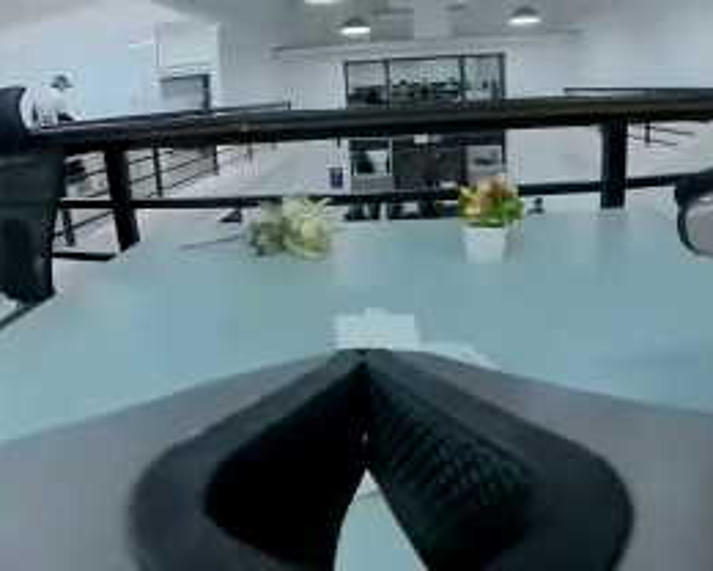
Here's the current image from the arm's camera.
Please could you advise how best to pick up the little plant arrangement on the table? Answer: Grip its pot gently, keeping it upright
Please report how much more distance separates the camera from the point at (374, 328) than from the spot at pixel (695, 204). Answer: 0.276m
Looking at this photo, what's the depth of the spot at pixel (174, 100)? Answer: 4.918m
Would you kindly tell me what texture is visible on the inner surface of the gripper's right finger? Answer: A raised, grid-like texture
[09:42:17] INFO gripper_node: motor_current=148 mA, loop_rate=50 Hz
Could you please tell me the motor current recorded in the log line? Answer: 148 mA
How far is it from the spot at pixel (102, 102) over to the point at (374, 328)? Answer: 5.688m
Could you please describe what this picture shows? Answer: A dark gripper reaches over a pale blue-green table holding a bunch of pale flowers, a small potted arrangement and some white items, with black railings and a bright indoor space beyond.
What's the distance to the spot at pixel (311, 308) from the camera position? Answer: 0.598m
